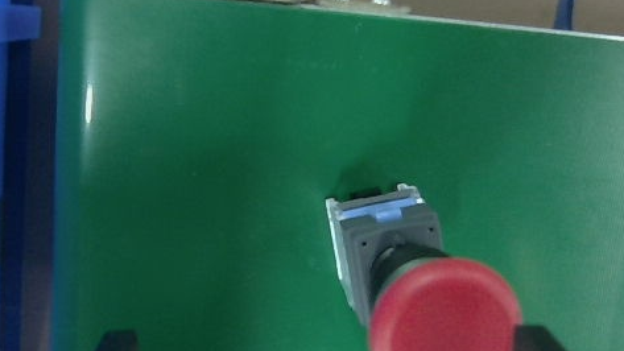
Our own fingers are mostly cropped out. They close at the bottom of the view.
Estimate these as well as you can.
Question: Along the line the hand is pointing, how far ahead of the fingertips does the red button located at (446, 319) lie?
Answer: Roughly 0.007 m ahead of the tips.

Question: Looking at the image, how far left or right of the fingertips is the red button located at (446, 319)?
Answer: 0.035 m to the right, roughly.

